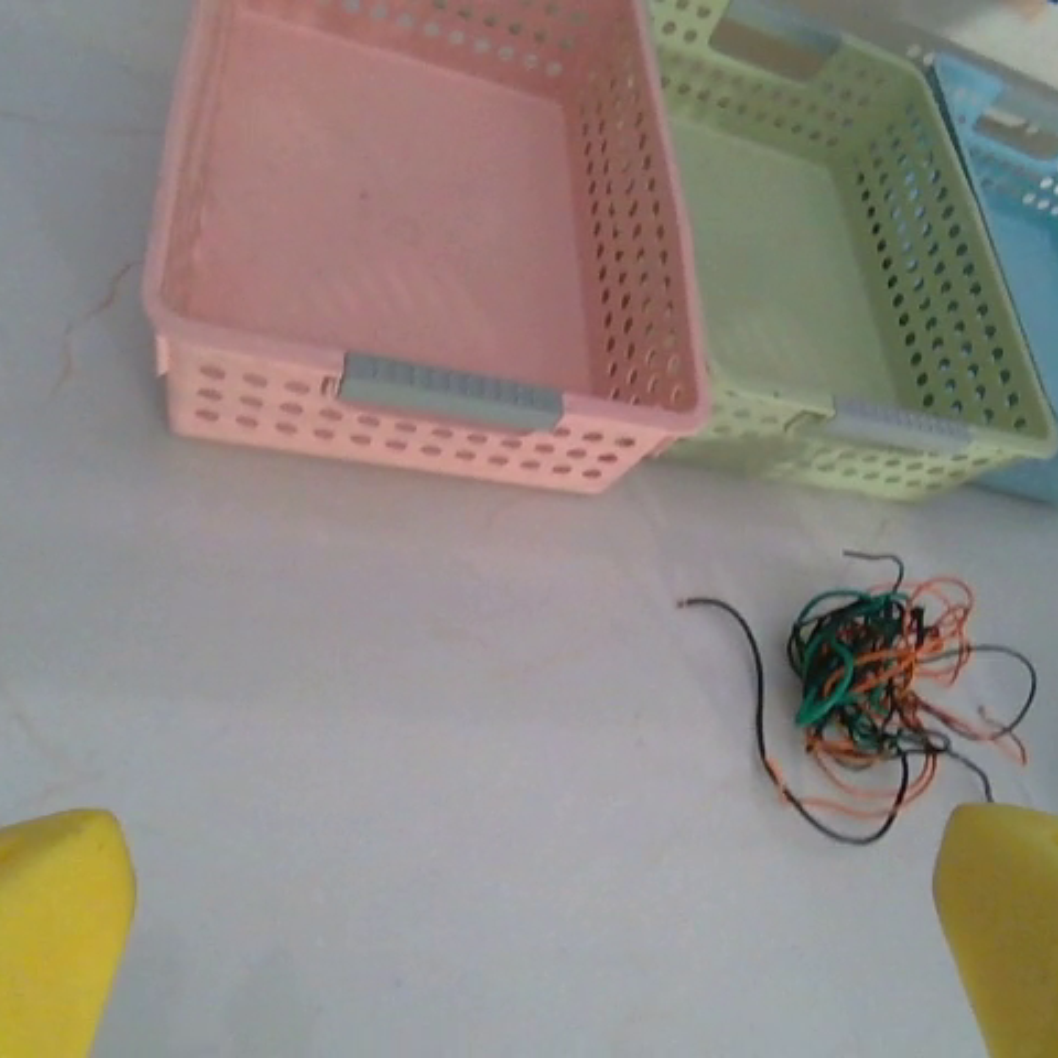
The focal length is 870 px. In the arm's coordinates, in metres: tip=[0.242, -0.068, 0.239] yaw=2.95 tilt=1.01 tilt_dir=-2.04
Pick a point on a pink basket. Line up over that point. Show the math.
Pink basket: at (417, 263)
Where the gripper would land: (258, 954)
Offset right in the image: about 0.034 m
Offset up in the image: about 0.304 m
Image right, in the arm's axes = (cos(yaw), sin(yaw)) = (cos(2.95), sin(2.95)) = (-0.982, 0.190)
Image up, in the arm's axes = (-sin(yaw), cos(yaw)) = (-0.190, -0.982)
Move = offset right * image right + offset up * image up = 0.034 * (-0.982, 0.190) + 0.304 * (-0.190, -0.982) = (-0.091, -0.292) m
Goal = tip + move = (0.242, -0.068) + (-0.091, -0.292) = (0.151, -0.360) m
Length of the move = sqrt((-0.091)^2 + (-0.292)^2) = 0.306 m
Lined up before the move (within 0.02 m)? 0.306 >= 0.02, so no
